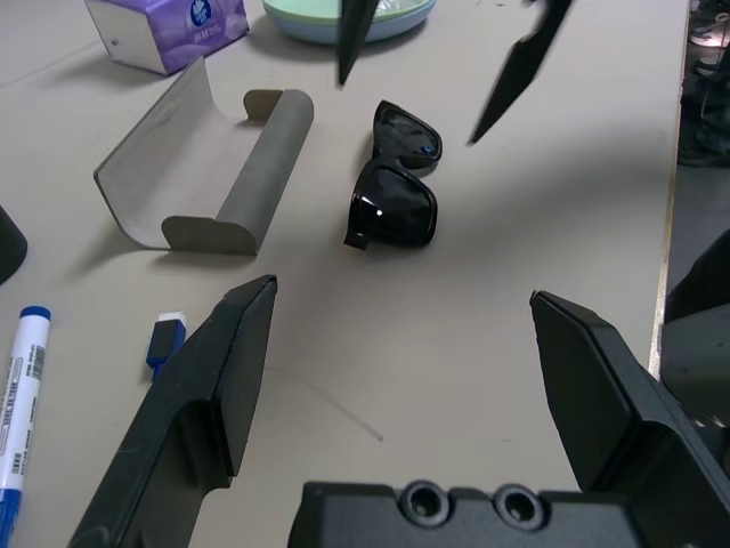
Question: I need to know: is the spot at pixel 9,416 nearer the camera than the spot at pixel 179,475 is?
Answer: No

Question: What is the distance between the spot at pixel 387,233 and the spot at pixel 448,246, measured point to point? Don't use digits.
Answer: Forty-one millimetres

Question: I want to know how far the spot at pixel 179,475 is from the spot at pixel 9,416. Don't use digits.
Answer: One hundred seventy-nine millimetres

Question: In terms of depth, which comes first from the camera: the spot at pixel 348,289 or the spot at pixel 692,174?
Answer: The spot at pixel 348,289

Question: How far back from the lens is the spot at pixel 448,246? Don't use digits.
Answer: Two hundred seventy-five millimetres

Question: What's the depth of the spot at pixel 411,178 in this frame? Don't use digits.
Answer: Two hundred ninety-one millimetres

Question: What's the distance to the spot at pixel 387,233 from the camera position? Don't use digits.
Answer: Two hundred sixty-four millimetres

